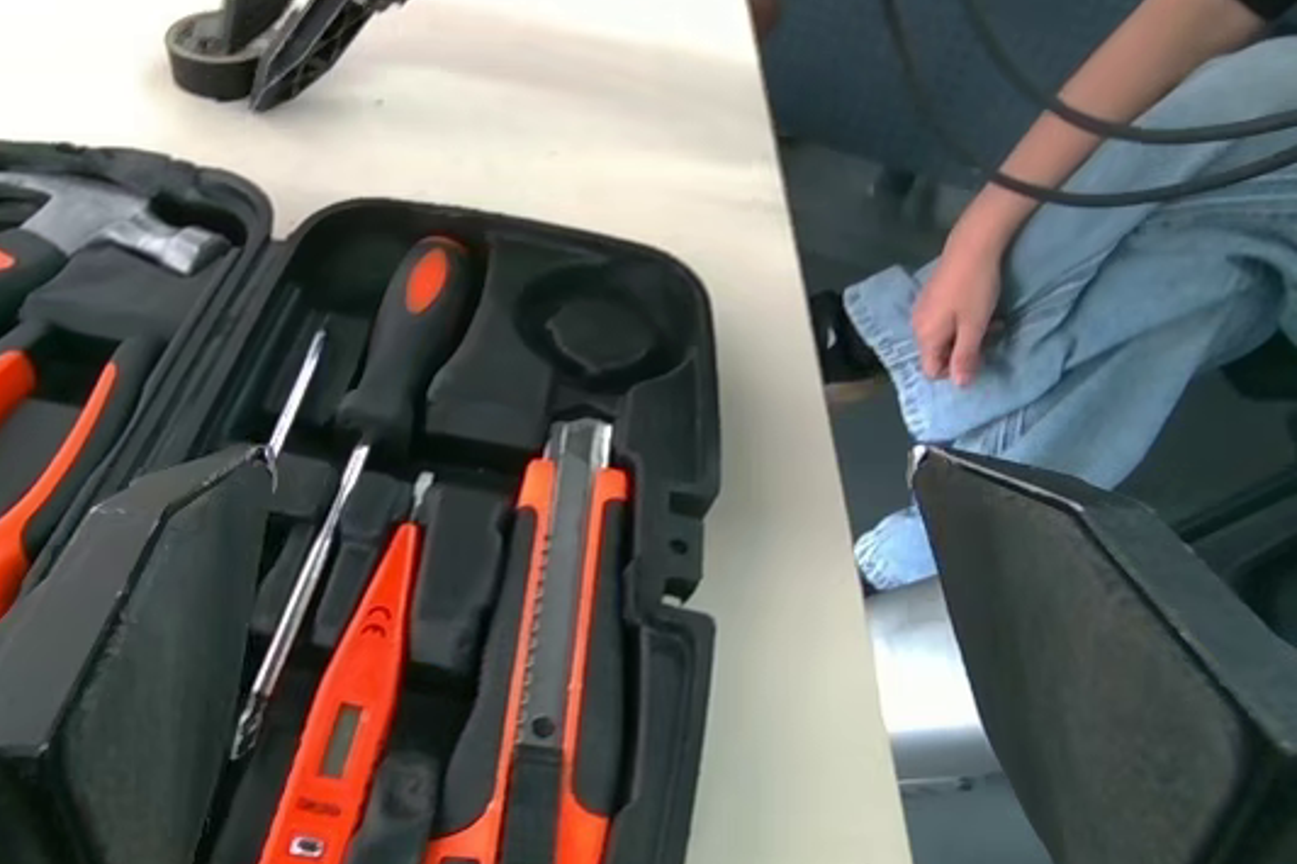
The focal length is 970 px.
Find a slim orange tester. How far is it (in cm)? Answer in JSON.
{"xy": [337, 745], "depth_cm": 20.8}
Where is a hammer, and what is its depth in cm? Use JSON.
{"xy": [81, 210], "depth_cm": 32.6}
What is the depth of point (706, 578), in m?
0.275
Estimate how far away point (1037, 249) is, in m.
0.732
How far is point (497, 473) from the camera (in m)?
0.281
